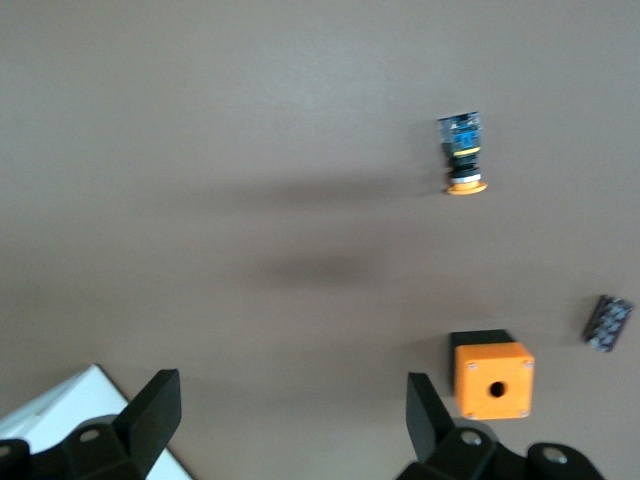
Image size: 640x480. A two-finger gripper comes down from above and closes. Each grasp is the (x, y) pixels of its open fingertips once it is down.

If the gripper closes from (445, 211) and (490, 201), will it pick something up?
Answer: No

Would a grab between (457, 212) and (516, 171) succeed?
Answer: No

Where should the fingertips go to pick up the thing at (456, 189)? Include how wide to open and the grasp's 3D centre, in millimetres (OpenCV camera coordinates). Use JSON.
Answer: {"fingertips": [[435, 157], [481, 149]], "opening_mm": 49, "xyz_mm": [144, -93, 408]}

